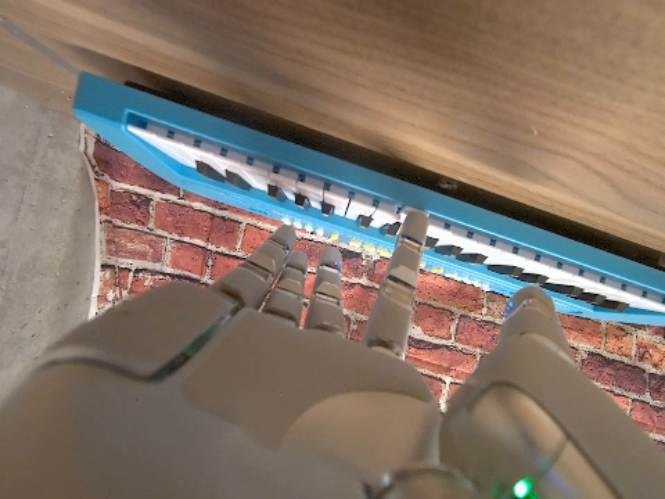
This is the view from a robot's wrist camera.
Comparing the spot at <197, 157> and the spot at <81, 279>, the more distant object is the spot at <81, 279>.
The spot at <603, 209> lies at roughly 14.6 centimeters from the camera.
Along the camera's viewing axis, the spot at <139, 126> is 18.3 centimeters out.
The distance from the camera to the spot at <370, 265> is 70.6 centimeters.
